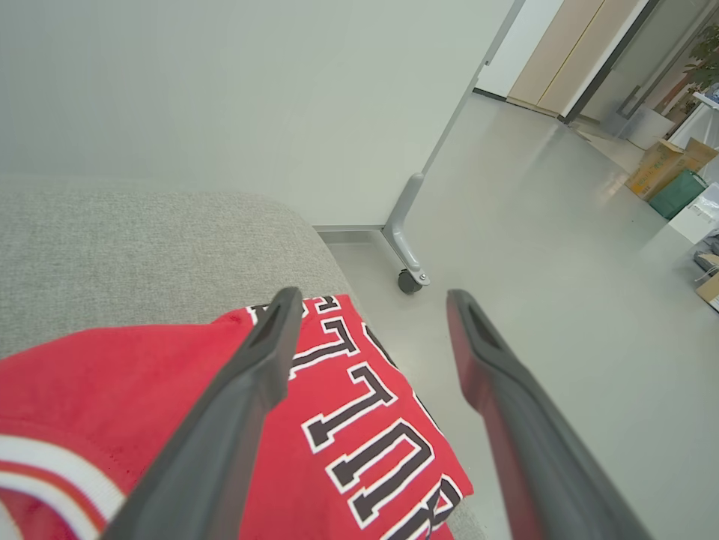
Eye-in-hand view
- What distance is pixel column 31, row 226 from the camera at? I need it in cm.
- It's roughly 25.3 centimeters from the lens.
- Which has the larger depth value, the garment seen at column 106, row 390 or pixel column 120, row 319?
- Pixel column 120, row 319 is more distant.
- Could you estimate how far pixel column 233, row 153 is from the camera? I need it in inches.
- Around 24.3 inches.
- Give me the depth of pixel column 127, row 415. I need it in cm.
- 14.4 centimeters.
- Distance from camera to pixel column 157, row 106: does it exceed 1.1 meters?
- No.
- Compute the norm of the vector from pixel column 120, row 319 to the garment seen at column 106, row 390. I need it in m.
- About 0.096 meters, straight-line.
